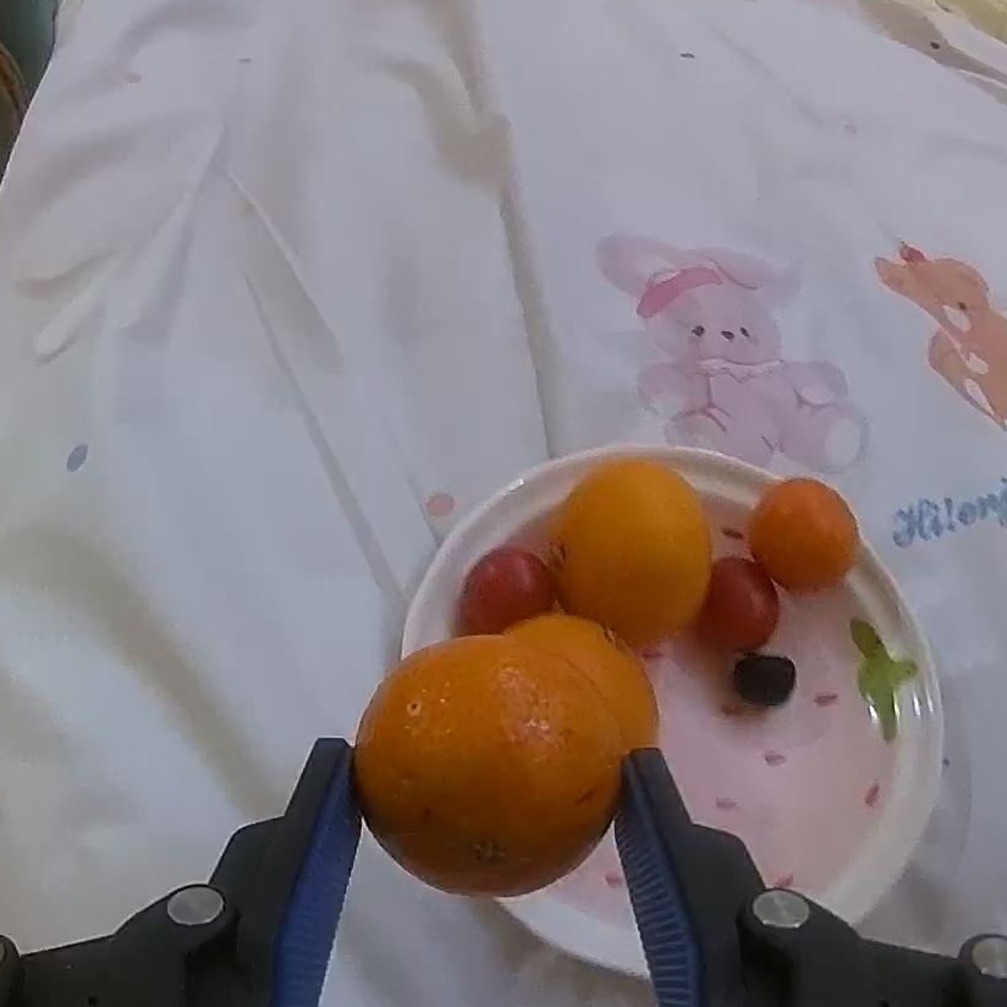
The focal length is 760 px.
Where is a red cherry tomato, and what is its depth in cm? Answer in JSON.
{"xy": [511, 587], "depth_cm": 24.5}
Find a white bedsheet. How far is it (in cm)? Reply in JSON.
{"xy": [374, 216], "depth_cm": 34.1}
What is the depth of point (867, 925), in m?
0.230
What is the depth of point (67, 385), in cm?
25.8
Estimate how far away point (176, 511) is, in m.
0.246
